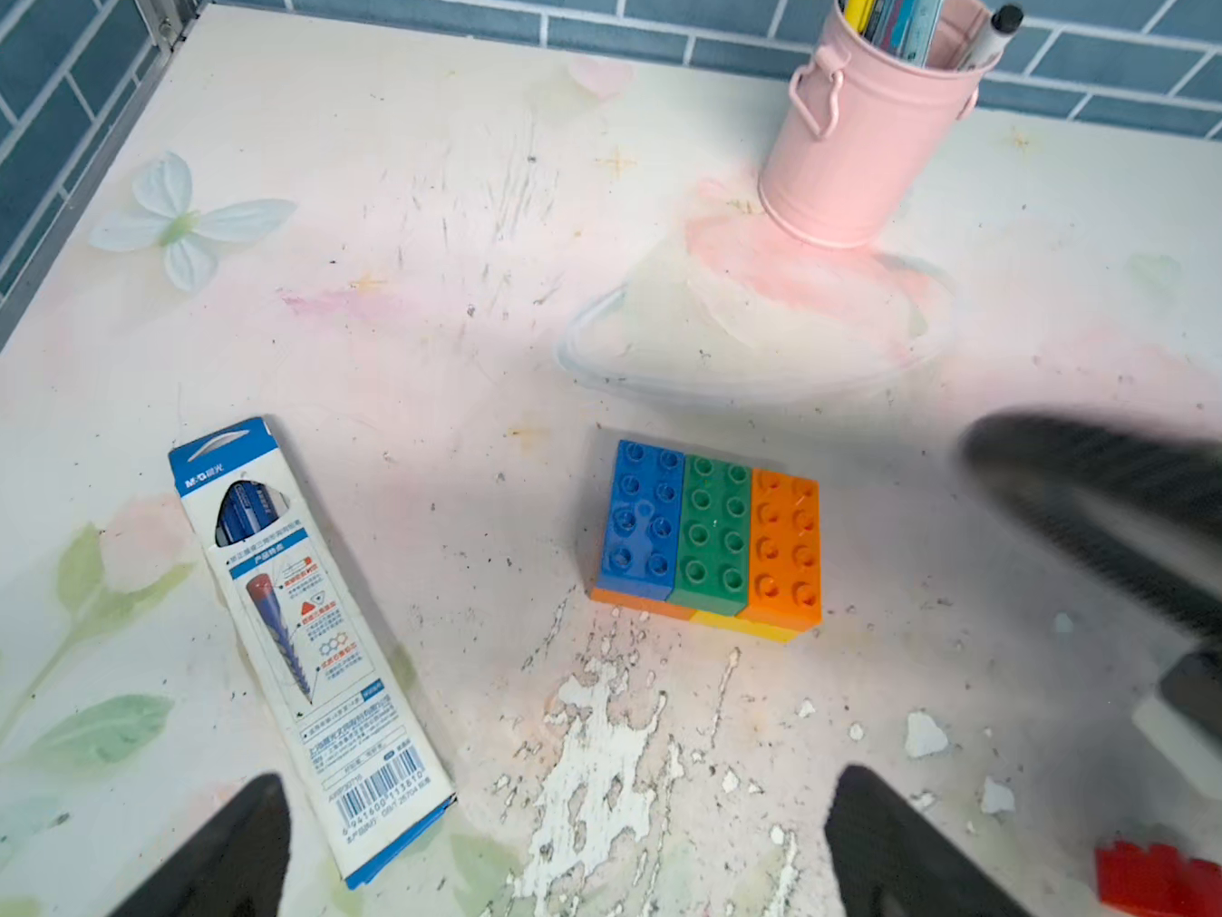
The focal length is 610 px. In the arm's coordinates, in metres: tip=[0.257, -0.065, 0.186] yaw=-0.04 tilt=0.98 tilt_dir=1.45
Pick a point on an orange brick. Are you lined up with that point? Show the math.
Orange brick: at (782, 496)
Where the gripper would land, going straight down: (513, 788)
Error right in the image: about 0.120 m
Error up in the image: about 0.110 m
Image right, in the arm's axes = (cos(yaw), sin(yaw)) = (cos(-0.04), sin(-0.04)) = (0.999, -0.040)
Image up, in the arm's axes = (-sin(yaw), cos(yaw)) = (0.040, 0.999)
Move = error right * image right + error up * image up = 0.120 * (0.999, -0.040) + 0.110 * (0.040, 0.999) = (0.124, 0.105) m
New position = tip + move = (0.257, -0.065) + (0.124, 0.105) = (0.381, 0.040) m
Length of the move = sqrt(0.124^2 + 0.105^2) = 0.162 m
Lined up (within 0.02 m)? 0.162 >= 0.02, so no
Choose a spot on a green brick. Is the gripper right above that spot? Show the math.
Green brick: at (716, 481)
Where the gripper would land, going straight down: (513, 788)
Error right in the image: about 0.089 m
Error up in the image: about 0.118 m
Image right, in the arm's axes = (cos(yaw), sin(yaw)) = (cos(-0.04), sin(-0.04)) = (0.999, -0.040)
Image up, in the arm's axes = (-sin(yaw), cos(yaw)) = (0.040, 0.999)
Move = error right * image right + error up * image up = 0.089 * (0.999, -0.040) + 0.118 * (0.040, 0.999) = (0.094, 0.114) m
New position = tip + move = (0.257, -0.065) + (0.094, 0.114) = (0.351, 0.049) m
Length of the move = sqrt(0.094^2 + 0.114^2) = 0.148 m
Lined up (within 0.02 m)? 0.148 >= 0.02, so no
